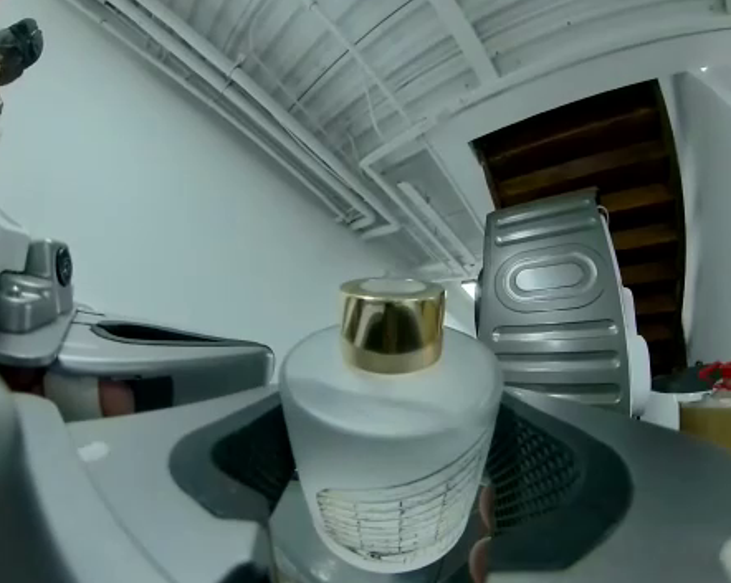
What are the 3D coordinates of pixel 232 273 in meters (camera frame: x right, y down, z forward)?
(-0.889, -0.111, 1.595)

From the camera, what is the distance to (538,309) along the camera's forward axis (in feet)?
2.279

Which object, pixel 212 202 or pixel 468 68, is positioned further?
pixel 212 202

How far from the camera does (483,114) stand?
1.099 m

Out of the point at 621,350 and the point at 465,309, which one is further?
the point at 465,309

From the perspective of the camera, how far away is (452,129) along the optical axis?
1.250 meters

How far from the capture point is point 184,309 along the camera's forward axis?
137.1 centimetres

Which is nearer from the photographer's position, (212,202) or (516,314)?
(516,314)

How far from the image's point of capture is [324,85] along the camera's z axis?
1.406 meters

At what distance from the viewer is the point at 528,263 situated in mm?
779

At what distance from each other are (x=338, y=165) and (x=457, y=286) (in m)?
2.511

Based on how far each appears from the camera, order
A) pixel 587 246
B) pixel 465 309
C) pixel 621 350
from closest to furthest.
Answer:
pixel 621 350, pixel 587 246, pixel 465 309

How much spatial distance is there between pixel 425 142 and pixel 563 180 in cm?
90.3

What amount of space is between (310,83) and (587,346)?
210.5cm

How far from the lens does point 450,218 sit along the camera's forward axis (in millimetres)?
2226

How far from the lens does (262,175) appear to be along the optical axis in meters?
1.772

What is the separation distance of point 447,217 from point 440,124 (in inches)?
42.05

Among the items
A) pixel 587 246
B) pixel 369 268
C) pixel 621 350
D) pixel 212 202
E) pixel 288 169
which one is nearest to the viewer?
pixel 621 350

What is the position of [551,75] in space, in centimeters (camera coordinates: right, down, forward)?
(88.2, -105.4, 75.8)

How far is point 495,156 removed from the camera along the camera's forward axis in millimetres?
1342

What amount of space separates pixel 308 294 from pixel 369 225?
2.854 ft

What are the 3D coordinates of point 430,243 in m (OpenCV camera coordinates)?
(0.655, -0.483, 2.429)

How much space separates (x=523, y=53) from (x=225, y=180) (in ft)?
6.738
